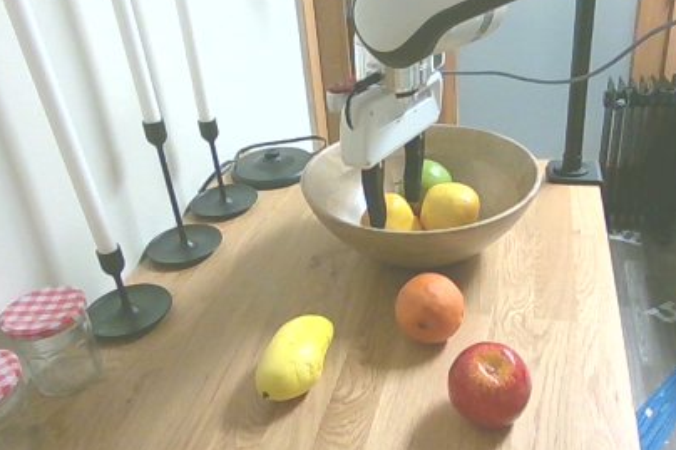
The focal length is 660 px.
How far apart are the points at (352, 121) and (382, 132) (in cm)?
4.8
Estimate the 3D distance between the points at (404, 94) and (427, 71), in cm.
3.8
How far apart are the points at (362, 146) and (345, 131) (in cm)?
2.6
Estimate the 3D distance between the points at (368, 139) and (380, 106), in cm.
4.1
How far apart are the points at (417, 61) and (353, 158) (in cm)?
15.5
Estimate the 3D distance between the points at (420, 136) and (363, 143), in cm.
15.4
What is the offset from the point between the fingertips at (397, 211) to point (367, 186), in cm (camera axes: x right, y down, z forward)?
-3.8, -3.0, -6.6
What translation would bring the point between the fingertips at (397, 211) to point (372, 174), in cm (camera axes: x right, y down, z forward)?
-3.2, -4.3, -8.2
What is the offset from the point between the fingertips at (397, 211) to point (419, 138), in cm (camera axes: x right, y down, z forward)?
2.8, -9.4, -1.0
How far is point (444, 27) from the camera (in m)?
0.58
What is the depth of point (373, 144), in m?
0.74
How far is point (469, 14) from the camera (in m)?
0.56
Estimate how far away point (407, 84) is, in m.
0.75
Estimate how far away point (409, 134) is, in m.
0.81
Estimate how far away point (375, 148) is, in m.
0.74
